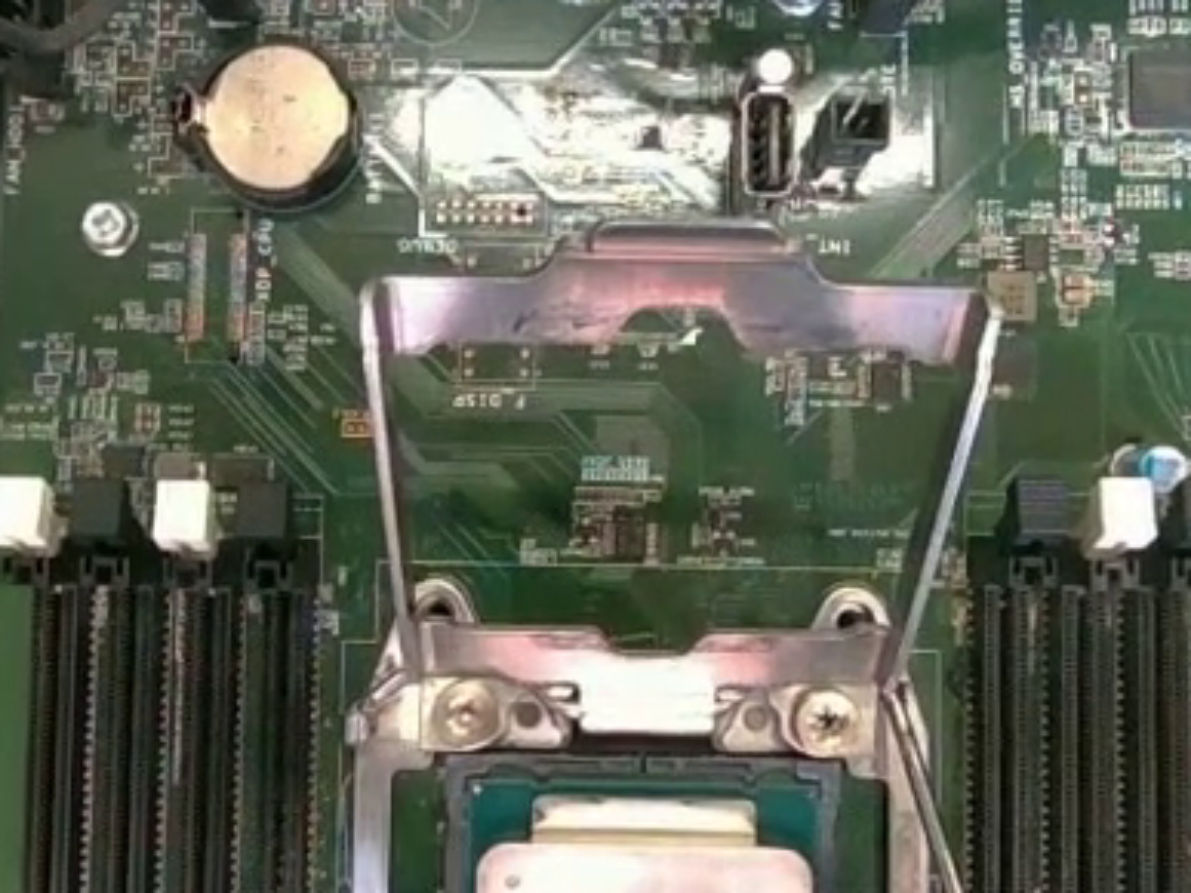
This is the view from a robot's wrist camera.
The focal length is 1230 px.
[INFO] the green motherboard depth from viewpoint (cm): 16.6
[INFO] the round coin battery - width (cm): 2.3
